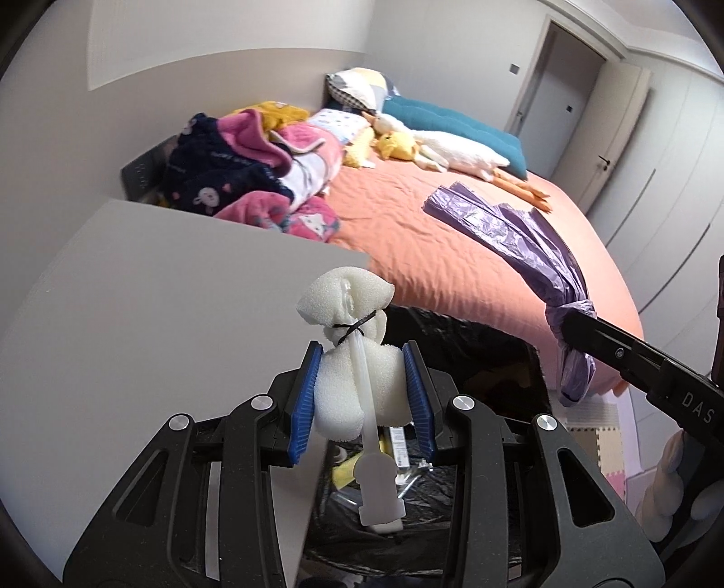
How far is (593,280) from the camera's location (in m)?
0.952

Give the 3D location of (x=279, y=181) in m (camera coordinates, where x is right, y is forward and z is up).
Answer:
(-0.155, 0.472, 0.196)

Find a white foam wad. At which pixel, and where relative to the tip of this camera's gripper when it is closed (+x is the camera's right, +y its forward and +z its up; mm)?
(351, 344), offset (-4, -22, 12)

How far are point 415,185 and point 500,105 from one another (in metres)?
2.028

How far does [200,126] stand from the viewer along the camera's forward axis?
0.395m

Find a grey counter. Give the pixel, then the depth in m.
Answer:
[159,317], 0.231 m

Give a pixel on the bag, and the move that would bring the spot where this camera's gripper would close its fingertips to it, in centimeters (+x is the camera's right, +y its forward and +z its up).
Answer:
(521, 240), offset (8.2, -0.4, 5.9)

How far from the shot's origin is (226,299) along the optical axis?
265 millimetres

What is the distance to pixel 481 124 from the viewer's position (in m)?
1.609

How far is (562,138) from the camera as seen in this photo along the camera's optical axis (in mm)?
2877

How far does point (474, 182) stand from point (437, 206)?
53.86 inches

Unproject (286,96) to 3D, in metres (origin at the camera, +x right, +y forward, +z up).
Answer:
(-0.322, 0.935, 0.804)

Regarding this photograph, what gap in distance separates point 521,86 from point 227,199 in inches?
115.57

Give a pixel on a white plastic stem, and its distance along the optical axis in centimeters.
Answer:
(373,452), 9.2 centimeters

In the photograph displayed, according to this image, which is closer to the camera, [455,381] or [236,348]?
[236,348]

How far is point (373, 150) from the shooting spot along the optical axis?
1.277 m

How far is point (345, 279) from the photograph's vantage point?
121mm

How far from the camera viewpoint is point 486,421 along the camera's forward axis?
67mm

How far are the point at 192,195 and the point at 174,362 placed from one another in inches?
13.97

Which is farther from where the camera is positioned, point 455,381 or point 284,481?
point 455,381

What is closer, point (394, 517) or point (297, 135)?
point (394, 517)
